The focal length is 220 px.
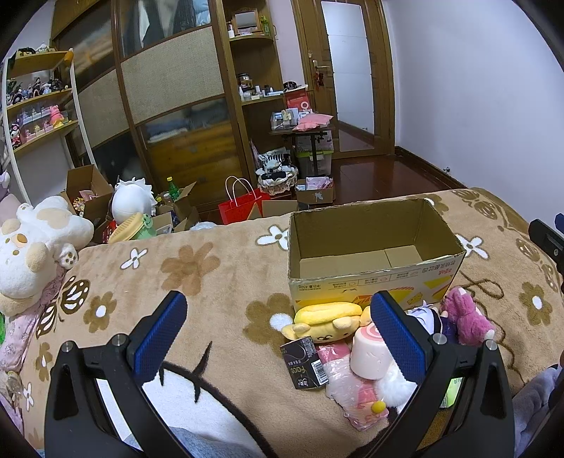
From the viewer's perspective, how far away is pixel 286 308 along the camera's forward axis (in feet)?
1.094

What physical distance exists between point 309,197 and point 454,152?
1.259m

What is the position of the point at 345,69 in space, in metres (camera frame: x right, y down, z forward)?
(0.613, -1.475, 1.530)

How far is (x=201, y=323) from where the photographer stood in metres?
0.325

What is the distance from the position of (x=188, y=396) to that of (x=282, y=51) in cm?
207.5

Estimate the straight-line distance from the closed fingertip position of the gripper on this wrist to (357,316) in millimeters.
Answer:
158

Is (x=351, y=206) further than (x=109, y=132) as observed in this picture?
No

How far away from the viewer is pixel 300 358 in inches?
8.66

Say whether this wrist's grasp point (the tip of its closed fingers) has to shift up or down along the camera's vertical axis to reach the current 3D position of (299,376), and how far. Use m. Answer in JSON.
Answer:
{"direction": "down", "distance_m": 0.140}

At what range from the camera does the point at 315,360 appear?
0.214m

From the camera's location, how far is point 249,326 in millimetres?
312

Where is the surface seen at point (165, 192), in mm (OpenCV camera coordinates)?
(-687, -226, 1171)

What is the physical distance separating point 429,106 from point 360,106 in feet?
2.271

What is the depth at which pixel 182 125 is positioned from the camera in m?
1.233

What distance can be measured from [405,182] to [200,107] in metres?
1.681

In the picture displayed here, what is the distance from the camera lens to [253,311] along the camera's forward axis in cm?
33.5

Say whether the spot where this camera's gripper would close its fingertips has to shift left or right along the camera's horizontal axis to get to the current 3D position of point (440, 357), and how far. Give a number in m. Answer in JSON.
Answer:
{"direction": "right", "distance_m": 0.056}

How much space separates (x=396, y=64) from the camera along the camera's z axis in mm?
1439

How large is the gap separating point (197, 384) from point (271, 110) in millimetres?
1565

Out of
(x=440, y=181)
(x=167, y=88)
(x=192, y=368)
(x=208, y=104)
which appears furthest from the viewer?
(x=440, y=181)

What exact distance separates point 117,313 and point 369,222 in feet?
1.763

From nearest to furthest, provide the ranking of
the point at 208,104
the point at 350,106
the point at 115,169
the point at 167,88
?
1. the point at 167,88
2. the point at 208,104
3. the point at 115,169
4. the point at 350,106

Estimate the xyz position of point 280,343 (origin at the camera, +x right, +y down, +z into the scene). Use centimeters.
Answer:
(0.2, 16.2, 28.4)

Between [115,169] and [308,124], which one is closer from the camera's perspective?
[308,124]

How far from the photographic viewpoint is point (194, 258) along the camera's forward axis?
0.461 meters

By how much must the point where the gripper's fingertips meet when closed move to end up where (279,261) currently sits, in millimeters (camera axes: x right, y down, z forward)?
(0, 26, 294)

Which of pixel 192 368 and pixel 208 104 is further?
pixel 208 104
